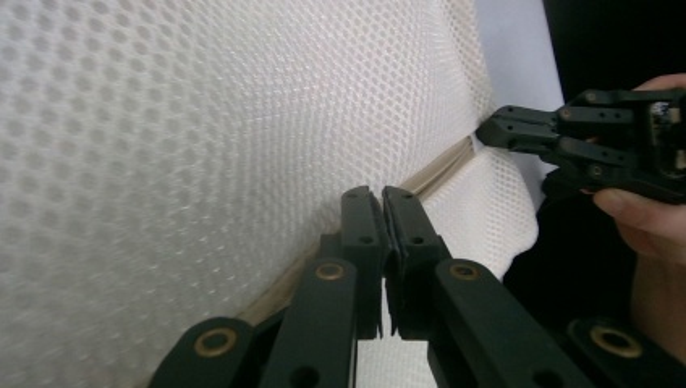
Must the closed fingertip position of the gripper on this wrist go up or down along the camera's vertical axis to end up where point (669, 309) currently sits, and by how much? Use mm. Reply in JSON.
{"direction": "down", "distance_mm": 87}

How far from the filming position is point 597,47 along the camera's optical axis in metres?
0.37

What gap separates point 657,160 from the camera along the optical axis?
0.19 metres

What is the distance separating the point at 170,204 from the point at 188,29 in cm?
4.5

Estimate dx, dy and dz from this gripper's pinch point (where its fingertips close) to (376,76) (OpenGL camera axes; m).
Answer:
(0.004, 0.055, -0.030)

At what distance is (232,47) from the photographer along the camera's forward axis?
0.10 m

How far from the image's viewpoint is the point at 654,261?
27.4 centimetres

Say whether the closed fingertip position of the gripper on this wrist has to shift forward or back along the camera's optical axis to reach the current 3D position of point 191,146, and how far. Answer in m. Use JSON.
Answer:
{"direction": "back", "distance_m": 0.024}

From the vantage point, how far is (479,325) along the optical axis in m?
0.06

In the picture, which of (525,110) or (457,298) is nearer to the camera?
(457,298)

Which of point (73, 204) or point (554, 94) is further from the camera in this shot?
point (554, 94)

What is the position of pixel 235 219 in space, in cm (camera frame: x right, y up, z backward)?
(-3.0, -0.7, -9.9)

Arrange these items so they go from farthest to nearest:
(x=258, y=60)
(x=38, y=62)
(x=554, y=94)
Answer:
(x=554, y=94), (x=258, y=60), (x=38, y=62)

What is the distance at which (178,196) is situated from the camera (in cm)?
8.7

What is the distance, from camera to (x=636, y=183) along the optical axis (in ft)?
0.65

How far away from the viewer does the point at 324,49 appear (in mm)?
125

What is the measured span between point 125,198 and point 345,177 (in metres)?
0.07

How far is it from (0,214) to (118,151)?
23 mm

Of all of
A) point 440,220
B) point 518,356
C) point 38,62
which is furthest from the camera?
point 440,220

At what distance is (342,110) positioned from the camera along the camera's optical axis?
130 mm

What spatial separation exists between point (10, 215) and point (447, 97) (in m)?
0.18

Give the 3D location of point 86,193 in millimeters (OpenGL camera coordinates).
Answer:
(-54, 0, -74)

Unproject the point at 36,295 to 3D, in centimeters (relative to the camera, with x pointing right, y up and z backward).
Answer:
(-6.0, -2.0, -6.8)

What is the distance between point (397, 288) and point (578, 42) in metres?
0.42

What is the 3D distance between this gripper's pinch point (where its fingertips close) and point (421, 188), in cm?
5.9

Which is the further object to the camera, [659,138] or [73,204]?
[659,138]

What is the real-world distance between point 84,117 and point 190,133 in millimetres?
22
